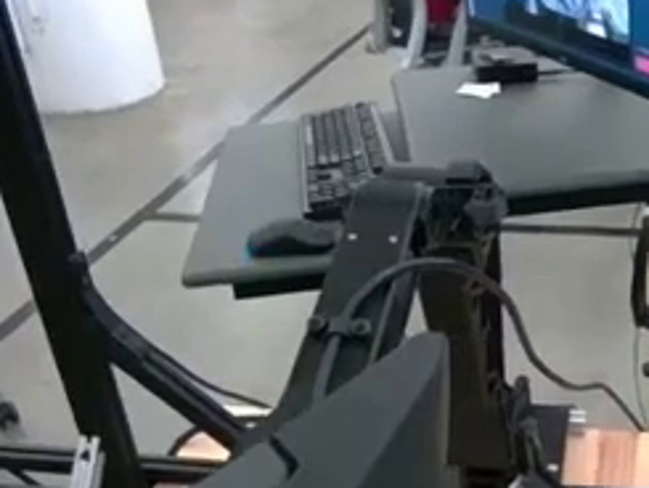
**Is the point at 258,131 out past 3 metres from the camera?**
no

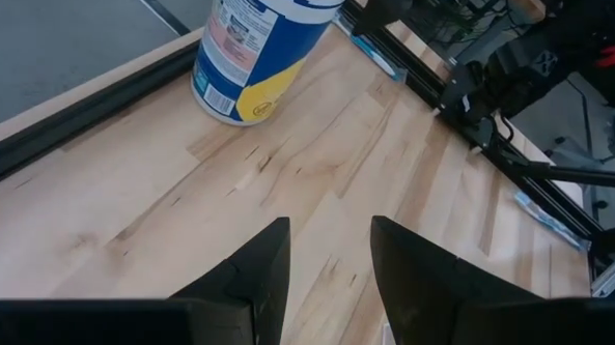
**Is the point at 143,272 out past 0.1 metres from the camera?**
yes

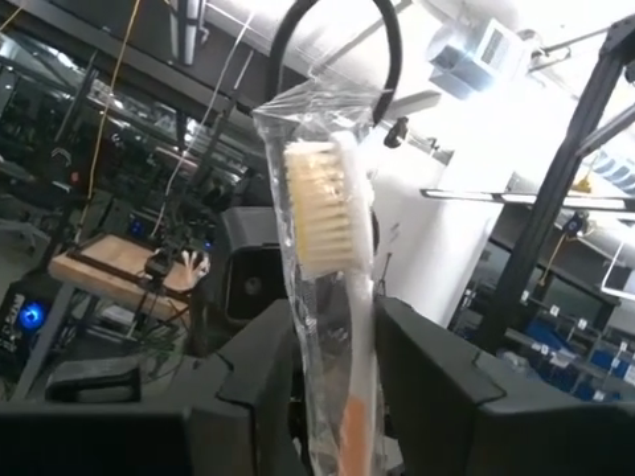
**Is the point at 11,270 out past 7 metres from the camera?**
no

